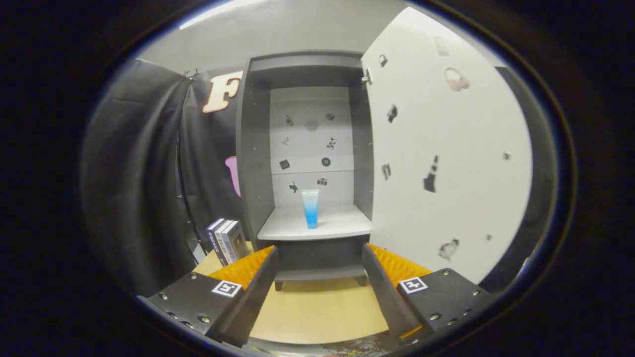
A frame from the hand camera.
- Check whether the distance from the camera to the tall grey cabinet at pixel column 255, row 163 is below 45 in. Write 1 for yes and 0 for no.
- 1
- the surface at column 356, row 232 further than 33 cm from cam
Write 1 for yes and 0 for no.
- 1
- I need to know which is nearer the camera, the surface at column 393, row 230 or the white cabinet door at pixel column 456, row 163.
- the white cabinet door at pixel column 456, row 163
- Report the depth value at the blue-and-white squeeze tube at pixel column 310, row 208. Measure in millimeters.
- 439 mm
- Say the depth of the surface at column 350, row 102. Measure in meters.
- 0.607 m
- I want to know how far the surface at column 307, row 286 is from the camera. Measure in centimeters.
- 52.5 cm
